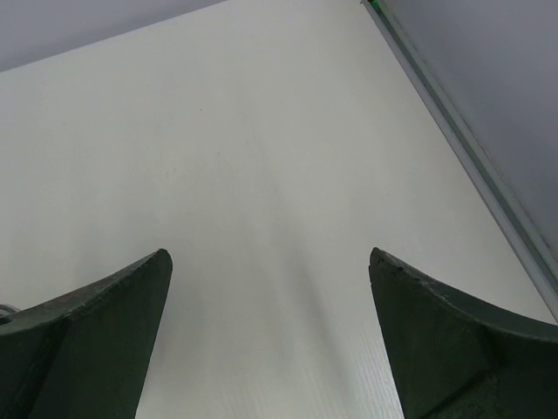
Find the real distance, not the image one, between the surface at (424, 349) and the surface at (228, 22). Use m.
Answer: 0.482 m
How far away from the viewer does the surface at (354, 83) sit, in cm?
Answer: 39.0 cm
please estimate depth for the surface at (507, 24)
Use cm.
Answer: 29.5 cm
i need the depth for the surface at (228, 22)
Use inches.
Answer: 18.1 in
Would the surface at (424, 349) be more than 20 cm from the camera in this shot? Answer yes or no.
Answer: No
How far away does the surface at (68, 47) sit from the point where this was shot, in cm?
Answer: 47.9 cm
